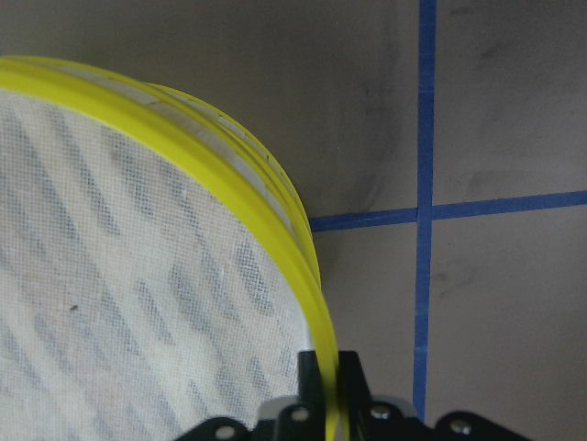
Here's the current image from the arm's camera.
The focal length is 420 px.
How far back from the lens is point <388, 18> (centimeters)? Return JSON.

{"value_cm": 23.9}

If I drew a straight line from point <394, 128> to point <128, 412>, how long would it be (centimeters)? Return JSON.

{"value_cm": 20.5}

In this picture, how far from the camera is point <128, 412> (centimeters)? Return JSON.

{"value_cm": 18.0}

